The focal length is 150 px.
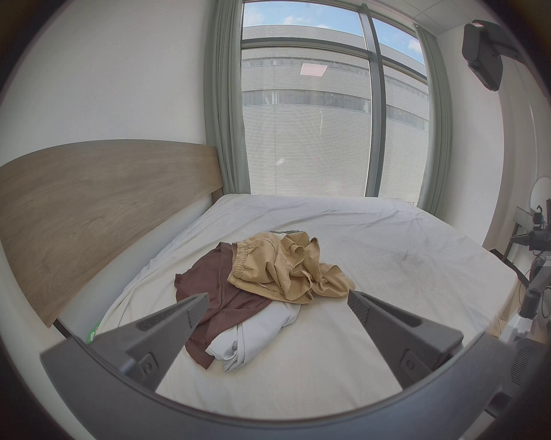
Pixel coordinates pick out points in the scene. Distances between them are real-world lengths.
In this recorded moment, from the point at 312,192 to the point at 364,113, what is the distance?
41.44 inches

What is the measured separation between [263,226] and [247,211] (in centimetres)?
26.6

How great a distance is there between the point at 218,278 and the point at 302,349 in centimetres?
27.7

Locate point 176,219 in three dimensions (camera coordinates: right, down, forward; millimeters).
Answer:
(-555, -5, 745)

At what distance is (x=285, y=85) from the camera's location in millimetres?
1152

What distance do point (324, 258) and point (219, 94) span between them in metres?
1.491

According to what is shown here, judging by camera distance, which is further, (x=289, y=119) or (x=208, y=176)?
(x=289, y=119)

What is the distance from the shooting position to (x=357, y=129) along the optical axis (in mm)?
1296

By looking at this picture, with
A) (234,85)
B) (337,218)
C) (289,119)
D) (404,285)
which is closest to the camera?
(404,285)

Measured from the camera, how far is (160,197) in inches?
23.27

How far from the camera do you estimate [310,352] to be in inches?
9.64

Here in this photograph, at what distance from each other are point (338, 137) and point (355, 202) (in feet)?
2.332

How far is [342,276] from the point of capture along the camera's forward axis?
428 millimetres

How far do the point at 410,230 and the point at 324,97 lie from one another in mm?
1417

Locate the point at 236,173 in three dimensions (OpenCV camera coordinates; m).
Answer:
(-0.362, -0.436, 1.339)

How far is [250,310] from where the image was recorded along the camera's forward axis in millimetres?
296

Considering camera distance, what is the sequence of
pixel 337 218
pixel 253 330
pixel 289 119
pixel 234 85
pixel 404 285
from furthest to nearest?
pixel 289 119 → pixel 234 85 → pixel 337 218 → pixel 404 285 → pixel 253 330

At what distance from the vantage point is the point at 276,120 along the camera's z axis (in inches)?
51.05

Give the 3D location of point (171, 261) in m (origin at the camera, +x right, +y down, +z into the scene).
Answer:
(-0.393, 0.158, 0.482)

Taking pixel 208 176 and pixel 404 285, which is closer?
pixel 404 285

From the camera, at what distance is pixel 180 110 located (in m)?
0.746

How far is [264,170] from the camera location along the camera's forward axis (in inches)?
58.44

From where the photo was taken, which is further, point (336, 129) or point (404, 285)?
point (336, 129)
